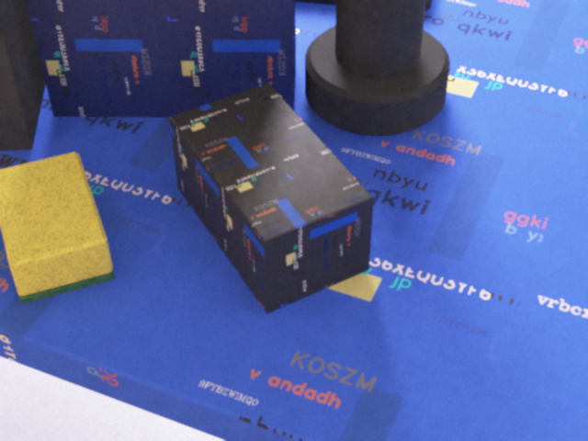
sensor-to-box seen at (272, 196) distance: 54.0 cm
sensor-to-pixel (323, 18) distance: 77.8 cm
sensor-to-sponge seen at (52, 229) distance: 56.0 cm
sensor-to-pixel (322, 20) distance: 77.7 cm
sensor-to-pixel (365, 117) distance: 65.7 cm
sensor-to-pixel (472, 338) distance: 54.4 cm
viewer distance to pixel (531, 68): 72.7 cm
